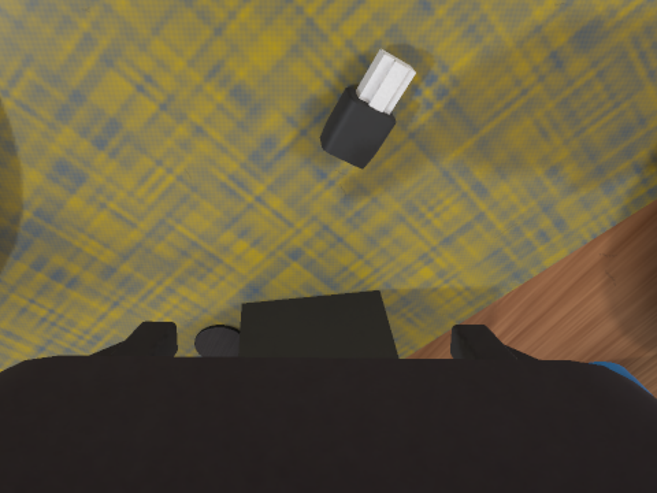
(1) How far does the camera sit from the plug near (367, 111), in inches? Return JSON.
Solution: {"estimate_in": 5.7}
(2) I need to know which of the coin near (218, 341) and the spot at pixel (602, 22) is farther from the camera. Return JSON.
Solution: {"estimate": "coin near (218, 341)"}
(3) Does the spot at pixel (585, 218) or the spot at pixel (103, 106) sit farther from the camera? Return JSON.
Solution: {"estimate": "spot at pixel (585, 218)"}
